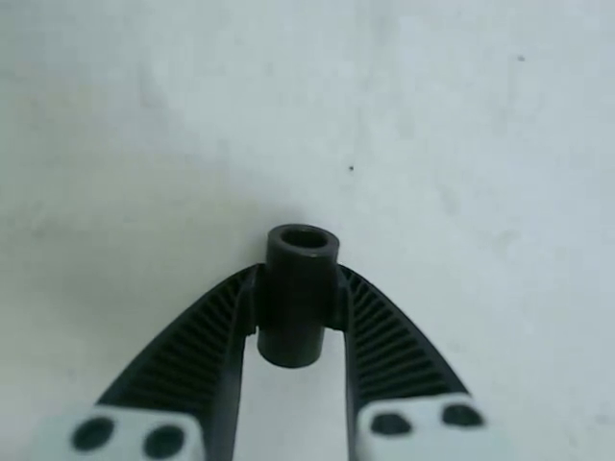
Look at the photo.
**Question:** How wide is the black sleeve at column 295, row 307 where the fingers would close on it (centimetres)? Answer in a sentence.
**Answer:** The estimated width of the black sleeve at column 295, row 307 is 2.5 centimetres.

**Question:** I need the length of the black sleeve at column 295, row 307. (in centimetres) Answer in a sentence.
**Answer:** The estimated length of the black sleeve at column 295, row 307 is 4.0 centimetres.

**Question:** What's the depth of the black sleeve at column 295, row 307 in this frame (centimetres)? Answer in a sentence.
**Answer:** The distance between the camera and the black sleeve at column 295, row 307 comes out to 11.4 centimetres.

